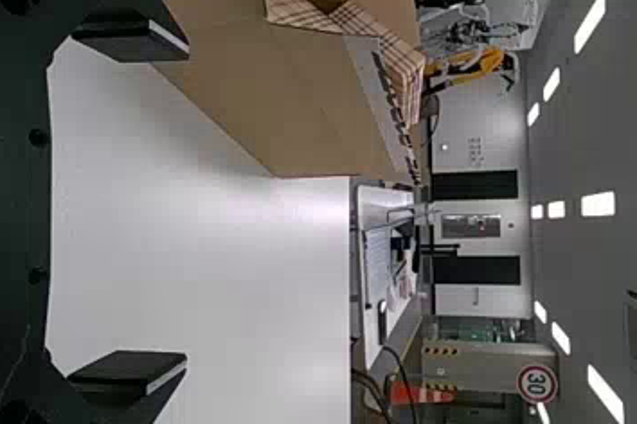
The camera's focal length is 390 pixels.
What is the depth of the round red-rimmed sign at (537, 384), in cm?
448.0
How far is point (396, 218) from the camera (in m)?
1.680
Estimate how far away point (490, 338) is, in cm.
1009.1
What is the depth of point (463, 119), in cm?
1026.4
